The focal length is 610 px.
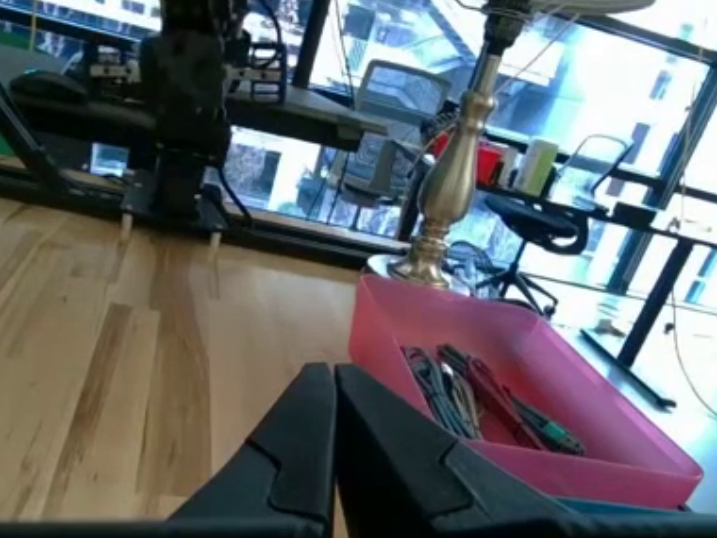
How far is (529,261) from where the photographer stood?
406.6 cm

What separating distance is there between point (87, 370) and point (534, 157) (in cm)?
232.3

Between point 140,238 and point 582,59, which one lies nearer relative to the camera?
point 140,238

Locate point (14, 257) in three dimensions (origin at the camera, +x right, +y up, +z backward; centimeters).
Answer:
(-31.9, 1.1, -53.1)

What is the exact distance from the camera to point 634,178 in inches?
161.24

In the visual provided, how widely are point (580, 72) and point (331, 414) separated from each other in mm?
4136

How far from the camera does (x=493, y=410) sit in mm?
539

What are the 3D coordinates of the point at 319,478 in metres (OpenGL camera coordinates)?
(-0.004, -0.023, -0.065)

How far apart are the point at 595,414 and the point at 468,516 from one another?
50.0 cm

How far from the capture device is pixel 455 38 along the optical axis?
351.1cm

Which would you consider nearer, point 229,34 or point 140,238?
point 229,34

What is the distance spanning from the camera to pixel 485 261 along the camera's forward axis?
3758mm

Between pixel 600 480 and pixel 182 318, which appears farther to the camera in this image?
pixel 182 318

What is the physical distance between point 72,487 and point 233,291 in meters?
0.327

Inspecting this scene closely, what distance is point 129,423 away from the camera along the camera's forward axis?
372mm

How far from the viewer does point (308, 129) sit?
1.143 m

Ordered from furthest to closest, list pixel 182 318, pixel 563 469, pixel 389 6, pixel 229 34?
pixel 389 6
pixel 229 34
pixel 182 318
pixel 563 469

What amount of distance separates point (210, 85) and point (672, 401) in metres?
3.133

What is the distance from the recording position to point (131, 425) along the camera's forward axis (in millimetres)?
371

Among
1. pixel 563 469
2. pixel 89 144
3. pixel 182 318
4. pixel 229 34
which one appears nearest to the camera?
pixel 563 469

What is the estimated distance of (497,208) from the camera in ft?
9.826

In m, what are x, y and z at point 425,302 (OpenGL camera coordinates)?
(0.062, -0.033, -0.601)

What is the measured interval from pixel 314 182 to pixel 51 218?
9.037 feet
